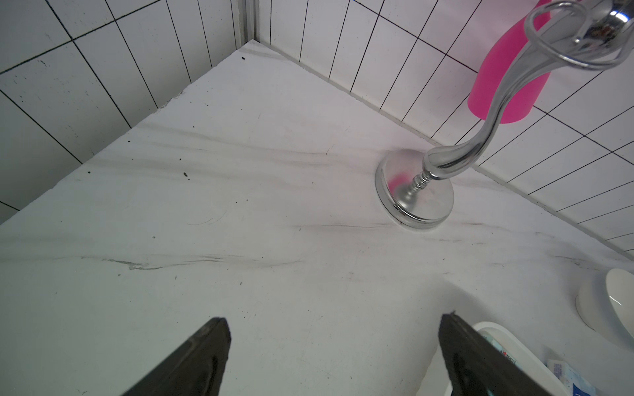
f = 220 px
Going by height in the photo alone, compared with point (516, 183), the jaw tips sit lower.
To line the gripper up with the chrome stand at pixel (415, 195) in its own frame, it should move 0.15 m to the right and 0.08 m down.
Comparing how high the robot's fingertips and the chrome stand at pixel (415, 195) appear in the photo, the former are lower.
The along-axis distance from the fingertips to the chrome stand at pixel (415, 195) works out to 0.28 m.
